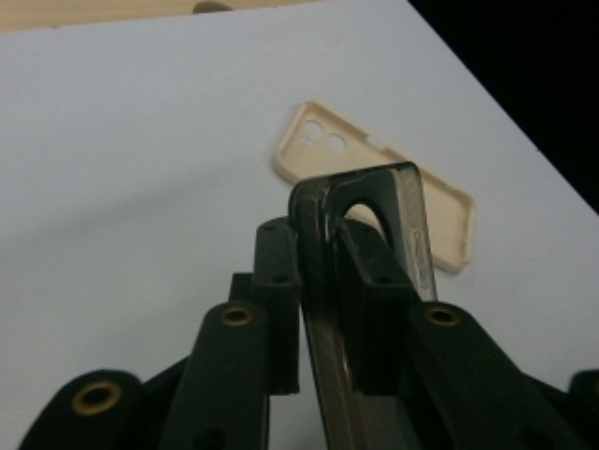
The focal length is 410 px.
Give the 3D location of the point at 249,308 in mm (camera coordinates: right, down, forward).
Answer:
(-9, 15, 74)

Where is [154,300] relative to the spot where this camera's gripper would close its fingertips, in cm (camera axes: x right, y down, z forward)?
(-8.5, 3.5, 10.8)

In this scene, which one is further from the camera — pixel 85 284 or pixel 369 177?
pixel 85 284

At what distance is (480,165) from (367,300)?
1.175 ft

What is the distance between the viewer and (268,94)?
33.0cm

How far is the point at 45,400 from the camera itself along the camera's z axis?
0.594 ft

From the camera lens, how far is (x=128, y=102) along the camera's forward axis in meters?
0.274

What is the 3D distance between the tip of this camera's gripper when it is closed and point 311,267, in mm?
5

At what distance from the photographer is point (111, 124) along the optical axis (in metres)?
0.261

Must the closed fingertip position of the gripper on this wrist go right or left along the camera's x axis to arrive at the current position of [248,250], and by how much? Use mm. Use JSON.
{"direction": "left", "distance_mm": 37}

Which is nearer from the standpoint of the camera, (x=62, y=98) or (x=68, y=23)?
(x=62, y=98)

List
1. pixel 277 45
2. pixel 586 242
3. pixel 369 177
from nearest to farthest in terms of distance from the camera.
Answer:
pixel 369 177, pixel 277 45, pixel 586 242

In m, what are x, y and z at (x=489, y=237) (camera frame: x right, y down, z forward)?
(0.162, 0.010, 0.353)

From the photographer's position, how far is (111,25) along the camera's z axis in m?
0.300

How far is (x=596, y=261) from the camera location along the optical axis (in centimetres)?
39.4

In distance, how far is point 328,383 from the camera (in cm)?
10.5

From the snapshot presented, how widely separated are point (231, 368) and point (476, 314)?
0.961ft

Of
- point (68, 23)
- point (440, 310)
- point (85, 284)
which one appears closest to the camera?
point (440, 310)

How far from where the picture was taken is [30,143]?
0.233m

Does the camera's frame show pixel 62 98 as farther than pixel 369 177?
Yes

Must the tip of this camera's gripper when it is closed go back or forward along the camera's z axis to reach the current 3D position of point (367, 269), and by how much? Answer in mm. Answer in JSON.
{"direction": "back", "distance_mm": 29}

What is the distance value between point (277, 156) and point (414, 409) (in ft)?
0.792

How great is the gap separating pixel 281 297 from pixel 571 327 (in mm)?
356

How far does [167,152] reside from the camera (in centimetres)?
26.8

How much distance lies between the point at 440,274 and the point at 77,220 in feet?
0.831

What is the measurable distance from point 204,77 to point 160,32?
5.3 centimetres

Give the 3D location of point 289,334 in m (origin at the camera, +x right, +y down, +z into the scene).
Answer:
(-0.002, 0.022, 0.081)
